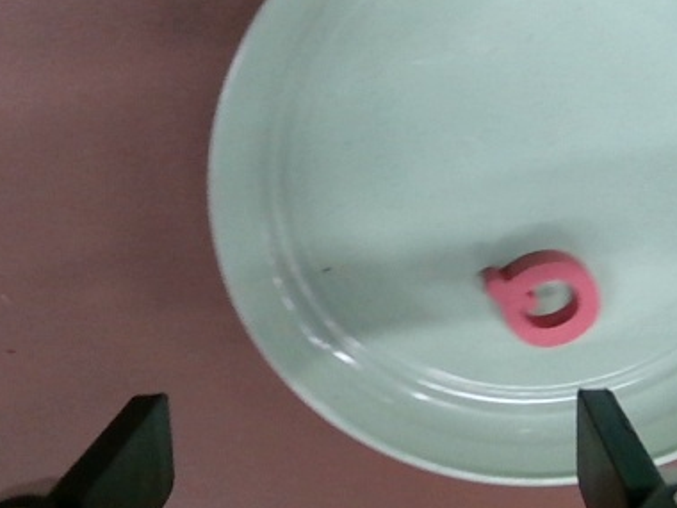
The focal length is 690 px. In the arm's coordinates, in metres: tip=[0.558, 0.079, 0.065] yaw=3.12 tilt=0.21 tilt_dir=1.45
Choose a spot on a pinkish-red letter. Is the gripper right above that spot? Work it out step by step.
Pinkish-red letter: pixel (546, 296)
Spot straight below the gripper: (387, 273)
Offset right in the image ≈ 0.052 m
Offset up in the image ≈ -0.009 m
Image right, in the arm's axes = (cos(yaw), sin(yaw)) = (cos(3.12), sin(3.12)) = (-1.000, 0.022)
Image up, in the arm's axes = (-sin(yaw), cos(yaw)) = (-0.022, -1.000)
Move = offset right × image right + offset up × image up = 0.052 × (-1.000, 0.022) + (-0.009) × (-0.022, -1.000) = (-0.052, 0.010) m
Goal = tip + move = (0.558, 0.079) + (-0.052, 0.010) = (0.506, 0.089) m
Length of the move = √((-0.052)² + 0.010²) = 0.053 m
Lined up (within 0.02 m)? 0.053 ≥ 0.02, so no
